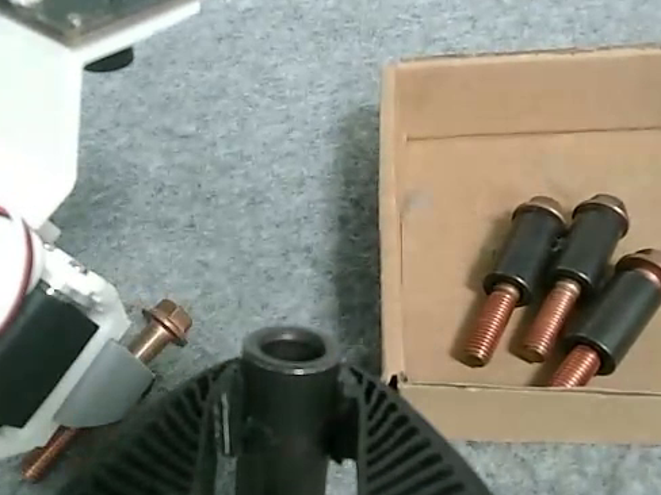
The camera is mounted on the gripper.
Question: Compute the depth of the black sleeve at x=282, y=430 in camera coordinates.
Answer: 0.111 m, roughly.

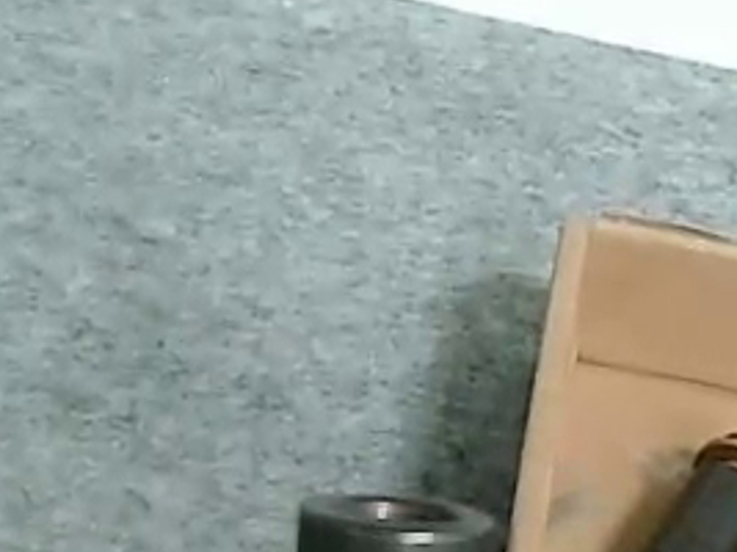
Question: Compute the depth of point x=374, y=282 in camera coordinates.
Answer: 0.327 m, roughly.

